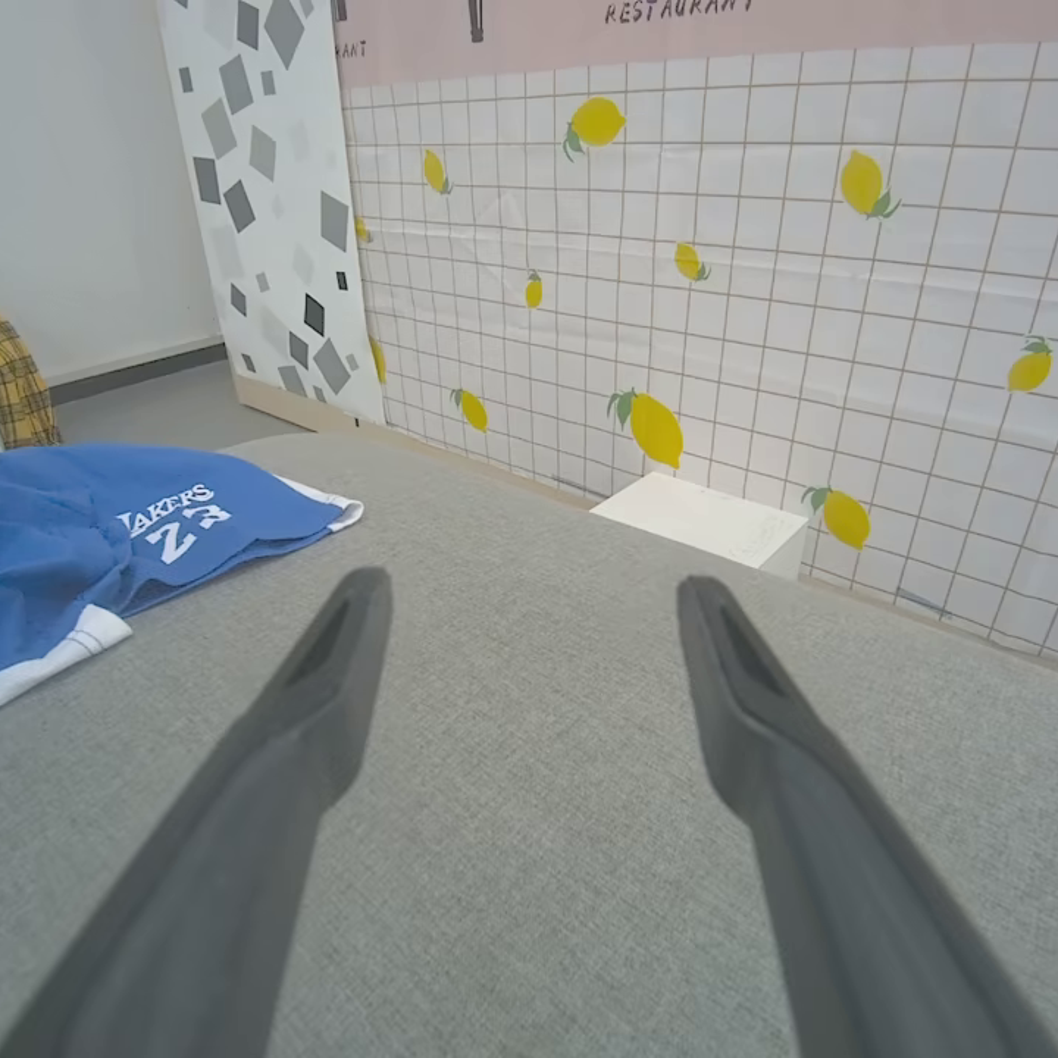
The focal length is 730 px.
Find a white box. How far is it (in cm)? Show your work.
Pixel: (698, 520)
Endpoints: (618, 493), (799, 548)
Apparent size = sqrt((799 - 618)**2 + (548 - 493)**2) = 189 px
Physical size ~ 22.5 cm
Depth = focal length * physical size / apparent size = 730 * 22.5 / 189 = 86.9 cm
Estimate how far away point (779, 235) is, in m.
0.750
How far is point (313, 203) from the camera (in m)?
1.219
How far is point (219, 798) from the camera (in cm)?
7.1
